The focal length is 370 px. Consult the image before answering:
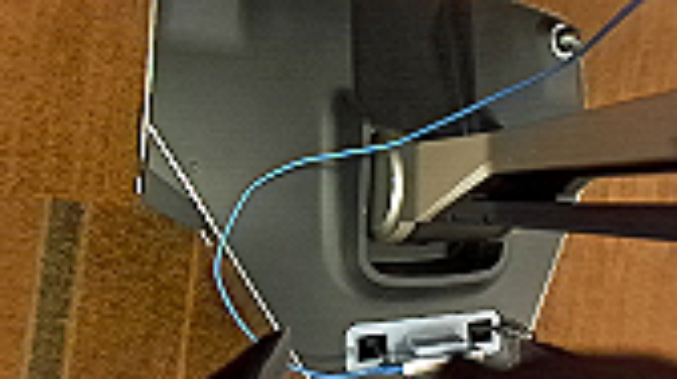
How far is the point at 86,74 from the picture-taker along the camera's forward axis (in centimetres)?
60.4

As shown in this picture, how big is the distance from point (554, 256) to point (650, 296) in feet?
2.891

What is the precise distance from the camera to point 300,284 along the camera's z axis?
38.4 cm

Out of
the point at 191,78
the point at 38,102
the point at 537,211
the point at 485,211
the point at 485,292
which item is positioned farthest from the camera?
the point at 38,102

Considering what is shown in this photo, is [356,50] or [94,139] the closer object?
[356,50]

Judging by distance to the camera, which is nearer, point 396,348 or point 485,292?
point 396,348

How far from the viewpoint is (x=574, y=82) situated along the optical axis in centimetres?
58.1

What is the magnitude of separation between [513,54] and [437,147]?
328 mm

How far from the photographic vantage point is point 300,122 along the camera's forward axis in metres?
0.408

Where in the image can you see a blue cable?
[304, 163]

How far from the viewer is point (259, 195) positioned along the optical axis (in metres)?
0.384

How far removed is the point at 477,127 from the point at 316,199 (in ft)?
0.850

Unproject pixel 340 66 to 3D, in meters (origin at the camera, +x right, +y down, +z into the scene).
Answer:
(0.003, -0.146, 0.434)

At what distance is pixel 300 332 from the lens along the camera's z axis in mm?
380

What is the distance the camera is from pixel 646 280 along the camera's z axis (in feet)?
3.603

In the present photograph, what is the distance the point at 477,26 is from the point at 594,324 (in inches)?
36.98

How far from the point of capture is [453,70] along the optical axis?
527 mm

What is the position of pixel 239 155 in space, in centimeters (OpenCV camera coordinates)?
(-10.3, -3.6, 38.4)
